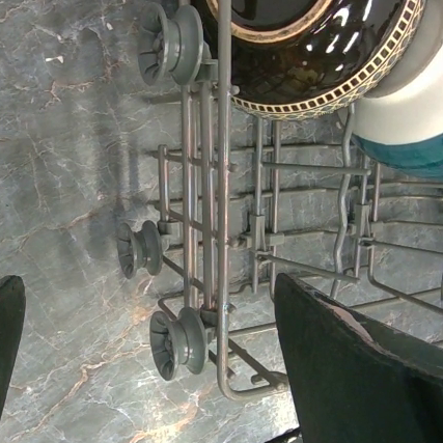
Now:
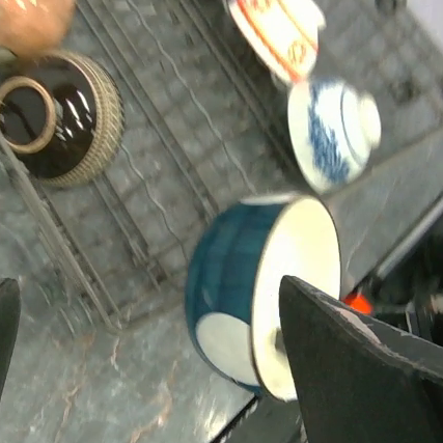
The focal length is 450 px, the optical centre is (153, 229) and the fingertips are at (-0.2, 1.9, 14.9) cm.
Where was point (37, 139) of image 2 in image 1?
[278, 27]
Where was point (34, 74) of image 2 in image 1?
out of view
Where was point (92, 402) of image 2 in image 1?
[112, 384]
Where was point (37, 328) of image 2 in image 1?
[91, 273]
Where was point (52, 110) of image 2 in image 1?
[330, 0]
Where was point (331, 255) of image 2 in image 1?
out of view
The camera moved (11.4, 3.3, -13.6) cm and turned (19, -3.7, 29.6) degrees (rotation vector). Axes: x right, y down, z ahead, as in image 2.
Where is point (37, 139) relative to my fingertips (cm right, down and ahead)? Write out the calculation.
In image 1: (278, 27)
Lens distortion: small
Without the rotation = (278, 27) rotated by (-19, 3.7, -29.6) degrees = (224, 143)
Disparity in x = 224 - 37 = 187 px
Pixels from centre = 224 - 153 = 71 px
Depth = (focal length * move right - pixels from centre * move ahead) / disparity = (450 * 11.4 - 71 * (-13.6)) / 187 = (5130 - (-965.6)) / 187 = 6095.6 / 187 = 32.6 cm
Right of the camera = (x - centre x) * depth / focal length = (37 - 153) * 32.6 / 450 = -8.4 cm
Down from the camera = (y - centre y) * depth / focal length = (139 - 229) * 32.6 / 450 = -6.5 cm
From the fingertips = (right, down, depth) - fingertips = (-8.4, -6.5, 32.6) - (-0.2, 1.9, 14.9) = (-8.2, -8.4, 17.7) cm
Between the fingers? no
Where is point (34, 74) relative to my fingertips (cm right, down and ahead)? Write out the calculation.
In image 1: out of view, so can't triangulate
Depth ≈ 32.6 cm
Right of the camera = (x - centre x) * depth / focal length = (34 - 153) * 32.6 / 450 = -8.6 cm
Down from the camera = (y - centre y) * depth / focal length = (74 - 229) * 32.6 / 450 = -11.2 cm
From the fingertips = (right, down, depth) - fingertips = (-8.6, -11.2, 32.6) - (-0.2, 1.9, 14.9) = (-8.4, -13.1, 17.7) cm
Between the fingers? no
